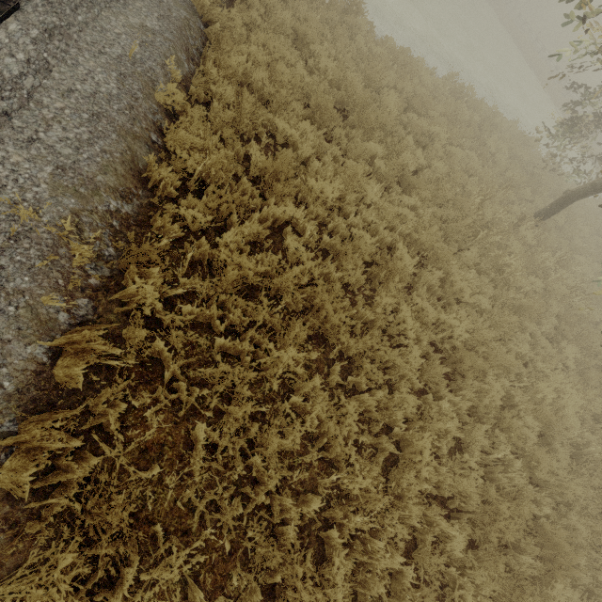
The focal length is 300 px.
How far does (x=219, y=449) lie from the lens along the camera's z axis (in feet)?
10.6

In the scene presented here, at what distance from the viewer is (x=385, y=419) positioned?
448cm

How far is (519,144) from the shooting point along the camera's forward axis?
12.7 meters

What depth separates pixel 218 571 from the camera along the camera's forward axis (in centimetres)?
293

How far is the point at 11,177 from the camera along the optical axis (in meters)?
3.03

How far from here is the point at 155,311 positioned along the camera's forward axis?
3.56 m

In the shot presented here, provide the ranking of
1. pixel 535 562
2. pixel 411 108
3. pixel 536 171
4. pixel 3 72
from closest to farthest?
1. pixel 3 72
2. pixel 535 562
3. pixel 411 108
4. pixel 536 171

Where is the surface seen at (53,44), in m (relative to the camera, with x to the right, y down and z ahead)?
(-3.17, -3.27, 3.85)

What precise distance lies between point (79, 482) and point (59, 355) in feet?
3.81

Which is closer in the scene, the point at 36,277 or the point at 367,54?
the point at 36,277

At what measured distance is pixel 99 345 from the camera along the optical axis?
2.73m

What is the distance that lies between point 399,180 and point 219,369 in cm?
690

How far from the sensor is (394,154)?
303 inches

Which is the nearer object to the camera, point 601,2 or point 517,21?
point 517,21

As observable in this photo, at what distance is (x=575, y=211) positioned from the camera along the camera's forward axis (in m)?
12.9

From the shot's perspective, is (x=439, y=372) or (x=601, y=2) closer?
(x=439, y=372)

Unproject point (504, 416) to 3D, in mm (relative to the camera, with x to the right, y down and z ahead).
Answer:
(3438, 1945, 5082)

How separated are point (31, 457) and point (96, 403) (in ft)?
1.89

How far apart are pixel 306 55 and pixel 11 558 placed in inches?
409

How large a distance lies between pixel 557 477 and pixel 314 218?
6355 millimetres

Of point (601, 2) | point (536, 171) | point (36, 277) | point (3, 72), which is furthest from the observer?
point (601, 2)

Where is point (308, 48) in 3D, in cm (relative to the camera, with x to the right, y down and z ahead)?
(19, -670, 798)

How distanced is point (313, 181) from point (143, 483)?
4.74m
